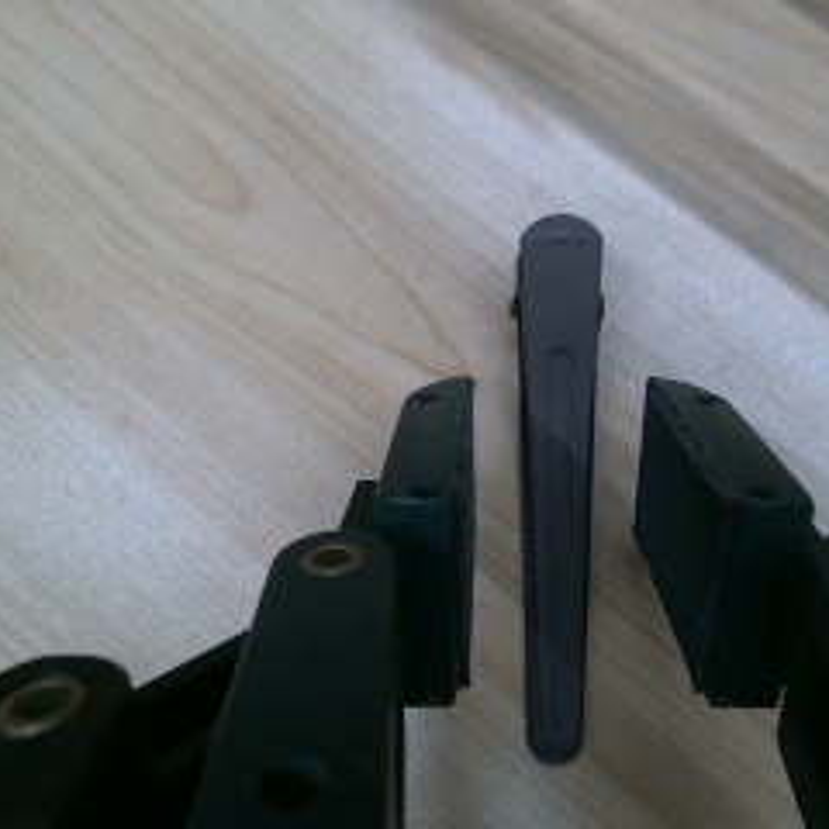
The slim dark clip at (554, 502) has a width of one centimetre.
The estimated length of the slim dark clip at (554, 502) is eight centimetres.
From the viewpoint of this photo, the slim dark clip at (554, 502) is eleven centimetres away.
